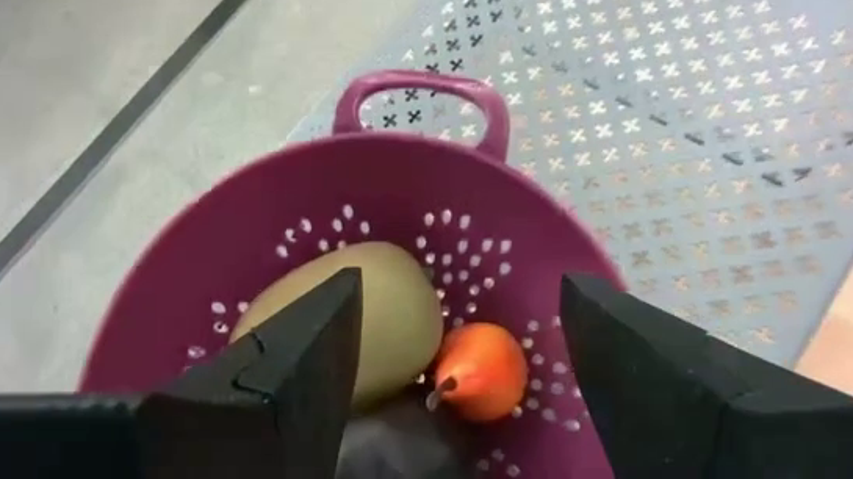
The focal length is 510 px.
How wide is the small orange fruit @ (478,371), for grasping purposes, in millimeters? approx. 32 mm
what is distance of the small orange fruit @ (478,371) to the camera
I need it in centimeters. approx. 16.5 cm
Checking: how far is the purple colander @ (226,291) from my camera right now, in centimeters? approx. 16.4 cm
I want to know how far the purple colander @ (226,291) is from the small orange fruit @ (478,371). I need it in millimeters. approx. 86 mm
